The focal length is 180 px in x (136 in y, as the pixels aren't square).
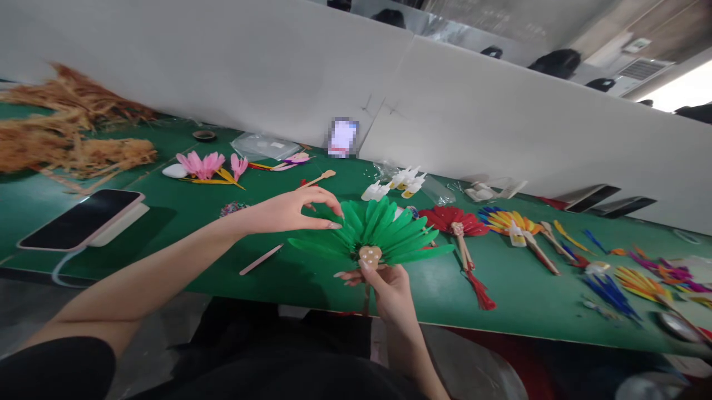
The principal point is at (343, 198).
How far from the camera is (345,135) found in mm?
569

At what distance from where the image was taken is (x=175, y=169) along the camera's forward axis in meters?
0.431

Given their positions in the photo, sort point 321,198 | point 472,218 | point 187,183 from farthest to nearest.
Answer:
point 472,218
point 187,183
point 321,198

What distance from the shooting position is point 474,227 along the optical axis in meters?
0.495

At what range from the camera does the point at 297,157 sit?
58.4cm

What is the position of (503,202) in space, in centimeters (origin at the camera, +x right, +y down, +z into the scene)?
(62.6, 2.3, 68.8)

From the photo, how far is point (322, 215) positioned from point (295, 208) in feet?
0.175

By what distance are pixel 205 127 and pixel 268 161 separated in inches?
11.31

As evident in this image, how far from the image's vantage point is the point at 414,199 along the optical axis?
0.584m

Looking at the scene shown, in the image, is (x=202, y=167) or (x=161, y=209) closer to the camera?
(x=161, y=209)

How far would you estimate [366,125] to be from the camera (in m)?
0.535

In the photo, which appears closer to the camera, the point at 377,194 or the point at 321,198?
the point at 321,198

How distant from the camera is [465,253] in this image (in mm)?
451

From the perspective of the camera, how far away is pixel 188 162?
445 mm

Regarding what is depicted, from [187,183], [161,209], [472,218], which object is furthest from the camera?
[472,218]

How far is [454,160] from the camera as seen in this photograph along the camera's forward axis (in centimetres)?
62.8

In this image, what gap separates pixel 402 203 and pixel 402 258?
35.4 centimetres

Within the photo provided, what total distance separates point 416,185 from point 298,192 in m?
0.417

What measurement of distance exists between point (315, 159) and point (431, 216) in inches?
17.27

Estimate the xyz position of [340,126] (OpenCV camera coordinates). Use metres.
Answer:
(-0.011, -0.300, 0.553)

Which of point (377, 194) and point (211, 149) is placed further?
point (211, 149)

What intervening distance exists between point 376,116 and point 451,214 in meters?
0.438

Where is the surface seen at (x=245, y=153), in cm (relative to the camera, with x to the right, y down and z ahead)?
(-30.4, -18.4, 54.2)
